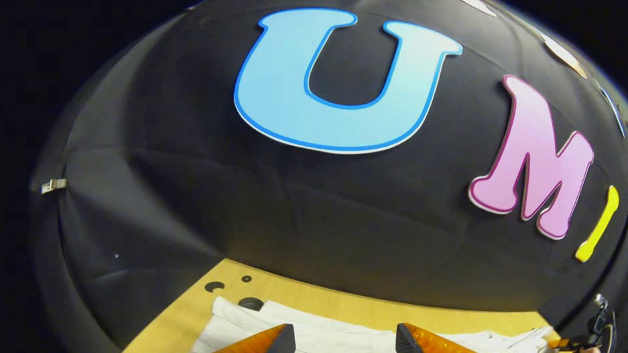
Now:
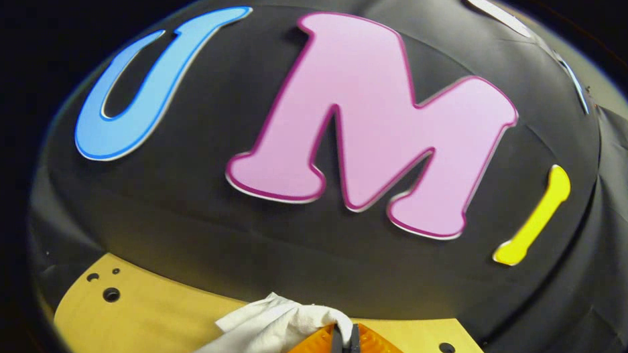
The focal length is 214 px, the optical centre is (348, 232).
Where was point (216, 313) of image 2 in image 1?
[376, 317]
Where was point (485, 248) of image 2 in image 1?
[571, 247]
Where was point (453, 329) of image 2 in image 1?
[539, 319]
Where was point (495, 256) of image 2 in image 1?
[576, 254]
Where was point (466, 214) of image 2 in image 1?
[569, 222]
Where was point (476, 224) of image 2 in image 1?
[570, 229]
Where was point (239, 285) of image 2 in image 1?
[417, 284]
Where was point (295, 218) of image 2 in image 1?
[495, 224]
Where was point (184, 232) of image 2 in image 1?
[400, 234]
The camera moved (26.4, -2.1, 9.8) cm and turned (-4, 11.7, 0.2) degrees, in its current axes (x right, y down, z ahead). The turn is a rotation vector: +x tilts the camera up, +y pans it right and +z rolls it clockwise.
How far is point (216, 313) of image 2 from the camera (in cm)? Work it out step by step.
Match in image 1: (376, 317)
Lens distortion: too large to triangulate
Estimated depth ≈ 37.3 cm
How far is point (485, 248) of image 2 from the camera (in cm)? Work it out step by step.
Match in image 1: (571, 247)
Lens distortion: too large to triangulate
Estimated depth ≈ 35.8 cm
